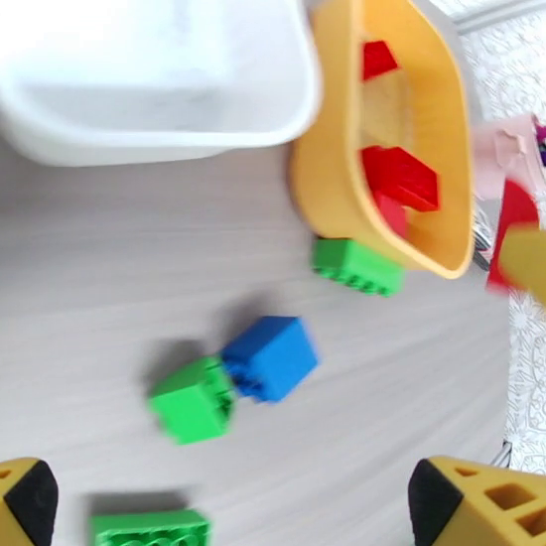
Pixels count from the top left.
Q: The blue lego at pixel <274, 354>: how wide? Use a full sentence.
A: A grasp on the blue lego at pixel <274, 354> requires a jaw opening of about 4.8 cm.
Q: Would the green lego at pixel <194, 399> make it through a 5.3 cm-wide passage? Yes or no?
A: yes
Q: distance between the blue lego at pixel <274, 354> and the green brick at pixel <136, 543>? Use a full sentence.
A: Measured in 3D, the distance from the blue lego at pixel <274, 354> to the green brick at pixel <136, 543> is 12.3 cm.
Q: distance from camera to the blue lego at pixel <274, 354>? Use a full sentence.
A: The estimated depth of the blue lego at pixel <274, 354> from the camera is 21.4 cm.
